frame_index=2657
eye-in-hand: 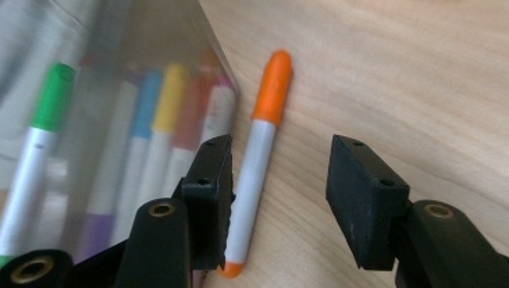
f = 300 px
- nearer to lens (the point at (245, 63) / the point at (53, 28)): The point at (245, 63)
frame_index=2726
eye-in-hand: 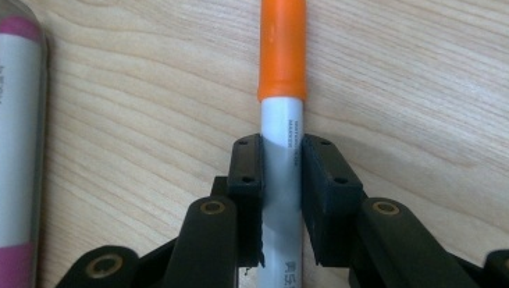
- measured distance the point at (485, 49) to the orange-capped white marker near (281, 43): 3.0in
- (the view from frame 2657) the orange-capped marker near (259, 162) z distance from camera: 6.8in
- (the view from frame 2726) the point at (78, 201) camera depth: 5.0in
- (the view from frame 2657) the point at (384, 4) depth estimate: 7.5in
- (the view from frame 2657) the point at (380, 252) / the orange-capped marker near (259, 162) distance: 4.0in
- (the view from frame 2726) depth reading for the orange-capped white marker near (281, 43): 3.6in
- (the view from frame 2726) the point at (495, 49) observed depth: 4.2in
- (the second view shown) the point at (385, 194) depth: 4.3in
